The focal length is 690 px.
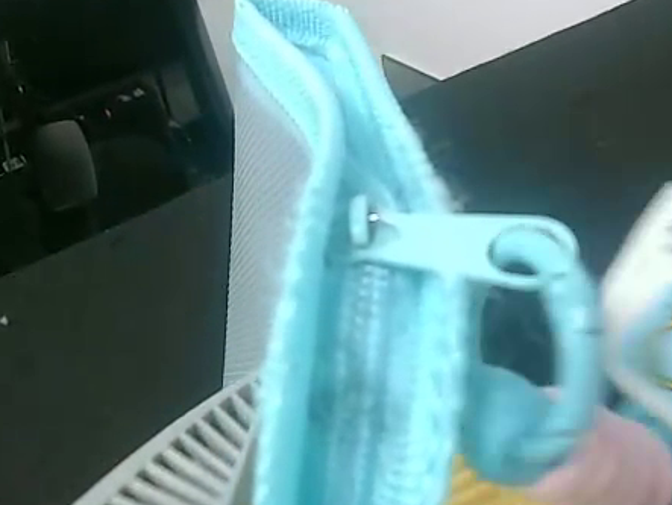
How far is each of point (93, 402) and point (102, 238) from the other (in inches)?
4.33

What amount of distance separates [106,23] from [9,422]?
4.442ft

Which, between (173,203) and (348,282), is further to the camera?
(173,203)

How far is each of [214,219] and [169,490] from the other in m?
0.302

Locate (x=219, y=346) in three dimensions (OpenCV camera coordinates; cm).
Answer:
(-5.3, 4.3, 31.7)

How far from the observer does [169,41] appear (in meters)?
1.573

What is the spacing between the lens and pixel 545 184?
34.8 centimetres

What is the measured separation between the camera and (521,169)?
35.9 cm

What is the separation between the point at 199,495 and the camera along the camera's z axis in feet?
0.281

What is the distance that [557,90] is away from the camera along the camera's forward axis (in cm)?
40.0

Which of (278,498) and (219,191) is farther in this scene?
(219,191)

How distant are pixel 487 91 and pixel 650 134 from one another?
0.098 m

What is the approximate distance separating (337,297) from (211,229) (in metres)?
0.298

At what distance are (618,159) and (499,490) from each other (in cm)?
29.9

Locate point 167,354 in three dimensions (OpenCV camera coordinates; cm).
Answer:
(-7.7, 4.7, 32.0)

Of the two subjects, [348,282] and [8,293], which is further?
[8,293]

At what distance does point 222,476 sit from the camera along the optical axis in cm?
8.9

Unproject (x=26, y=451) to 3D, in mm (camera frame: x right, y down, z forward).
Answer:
(-131, 84, 299)

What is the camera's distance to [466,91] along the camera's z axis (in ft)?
1.369

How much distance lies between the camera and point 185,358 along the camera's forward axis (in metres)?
0.316

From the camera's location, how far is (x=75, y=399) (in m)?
0.312
